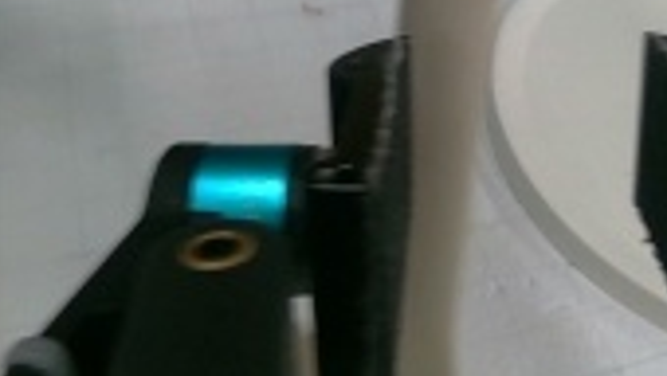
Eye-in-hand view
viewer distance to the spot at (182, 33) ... 13.2 in.
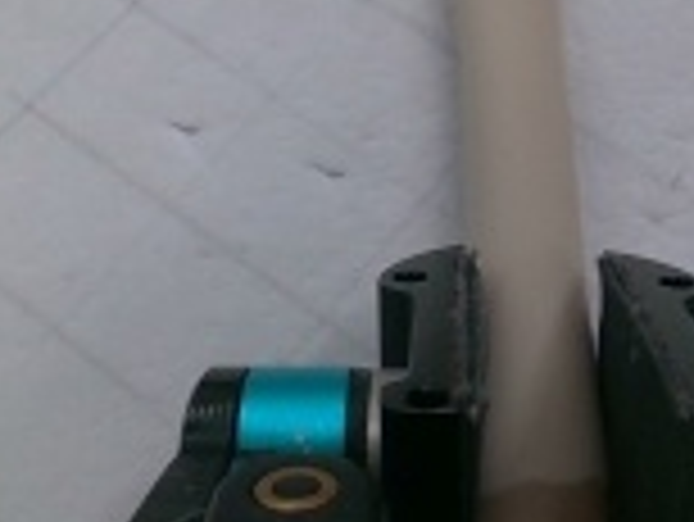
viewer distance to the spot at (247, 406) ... 3.1 in.
